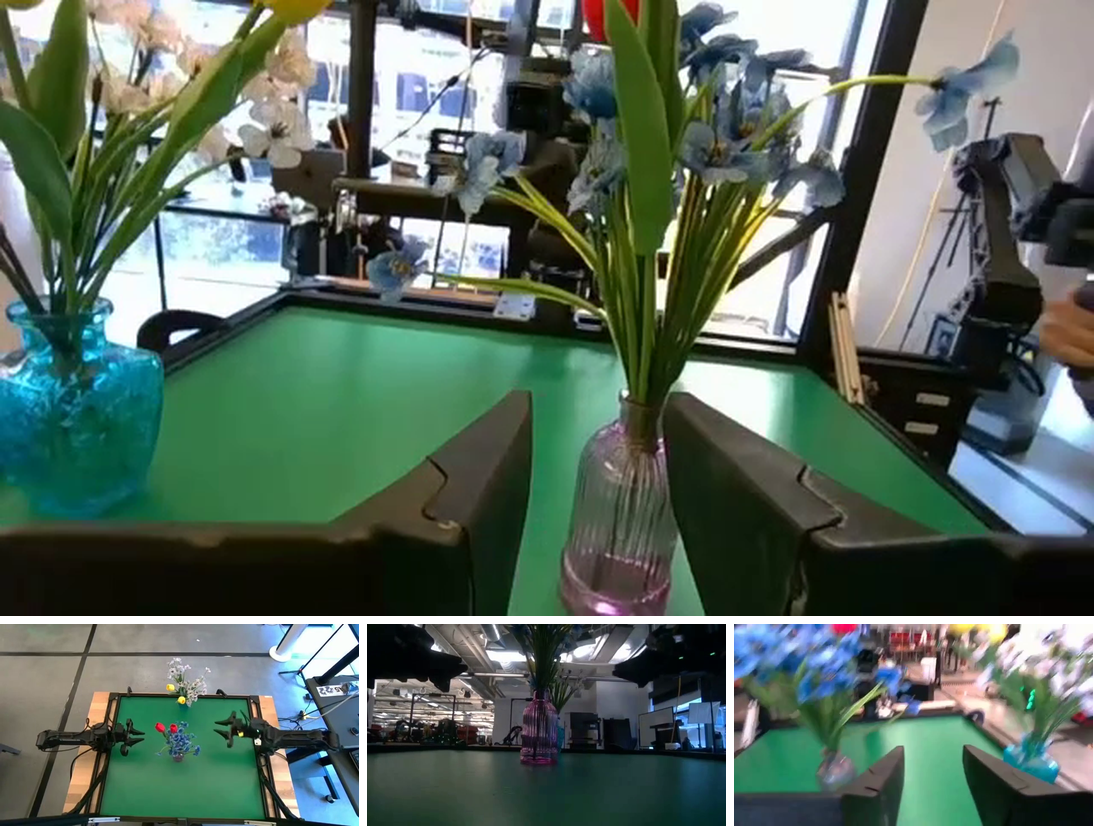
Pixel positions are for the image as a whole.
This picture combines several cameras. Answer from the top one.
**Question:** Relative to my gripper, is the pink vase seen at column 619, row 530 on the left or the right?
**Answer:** Right

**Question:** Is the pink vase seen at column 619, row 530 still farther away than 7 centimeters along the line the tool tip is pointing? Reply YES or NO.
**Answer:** YES

